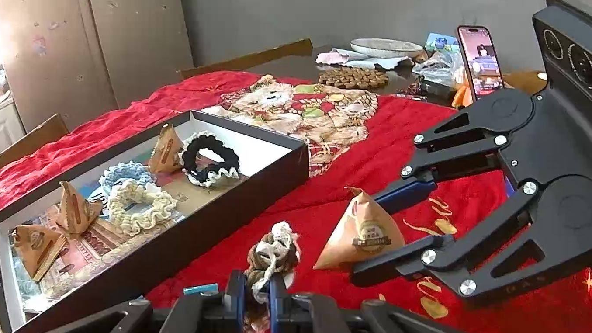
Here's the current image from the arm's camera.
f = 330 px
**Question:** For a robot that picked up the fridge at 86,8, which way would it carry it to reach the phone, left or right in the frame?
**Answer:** right

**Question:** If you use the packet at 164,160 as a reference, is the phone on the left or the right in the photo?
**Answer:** right

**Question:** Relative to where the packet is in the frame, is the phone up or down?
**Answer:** up

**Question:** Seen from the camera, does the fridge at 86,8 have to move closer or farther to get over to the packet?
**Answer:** closer

